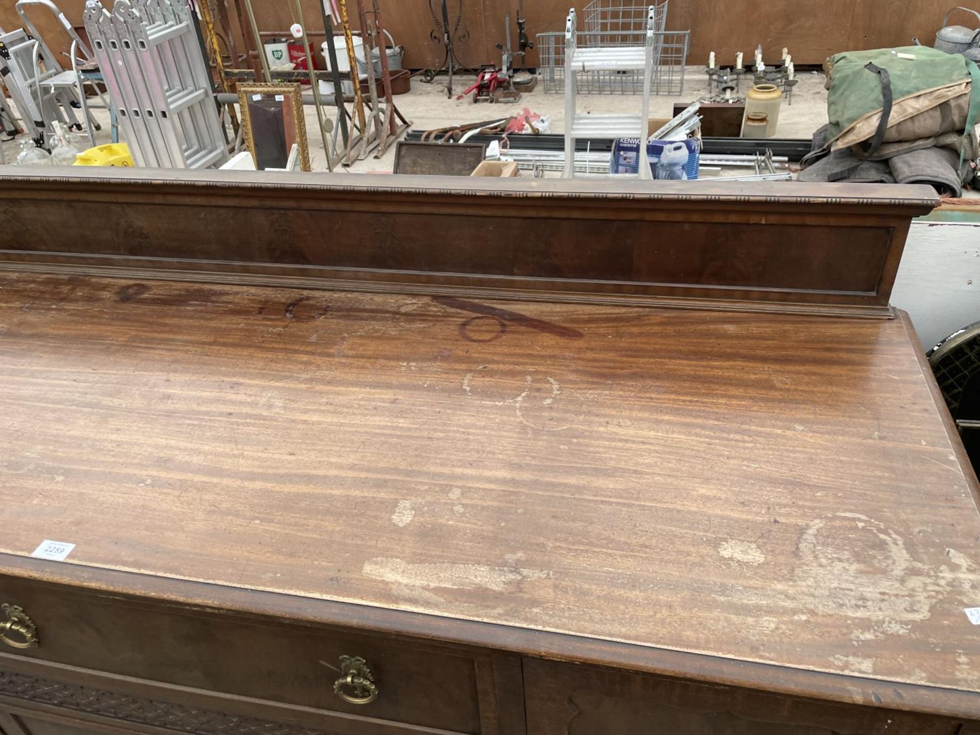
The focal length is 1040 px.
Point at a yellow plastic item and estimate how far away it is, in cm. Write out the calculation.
Pixel: (106, 156)
Edge pixels: (74, 159), (131, 156)
Apparent size = sqrt((131 - 74)^2 + (159 - 156)^2) = 57 px
Physical size ≈ 18.6 cm
Distance = focal length * physical size / apparent size = 1040 * 18.6 / 57 = 339.4 cm
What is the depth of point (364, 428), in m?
1.770
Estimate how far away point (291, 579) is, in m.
1.596
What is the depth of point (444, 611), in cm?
155.7
